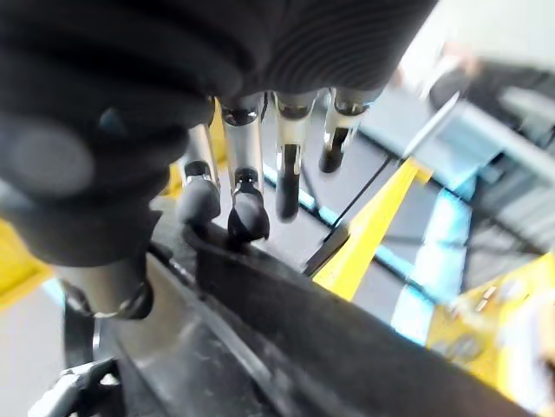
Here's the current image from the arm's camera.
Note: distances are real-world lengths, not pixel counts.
How far is the spot at pixel (170,372) away from the spot at pixel (22,141)? 114 mm
The spot at pixel (22,141) — depth? 47 mm
i need the depth for the spot at pixel (329,39) 69 mm
Which is the more distant of the spot at pixel (73,76) and the spot at pixel (170,372)? the spot at pixel (170,372)
What's the distance from my viewpoint to the spot at pixel (186,330)? 112 mm
What is the direct line distance between the spot at pixel (73,76) and the spot at pixel (186,330)? 100 mm
What is the depth value of the spot at pixel (108,393)? 197 mm
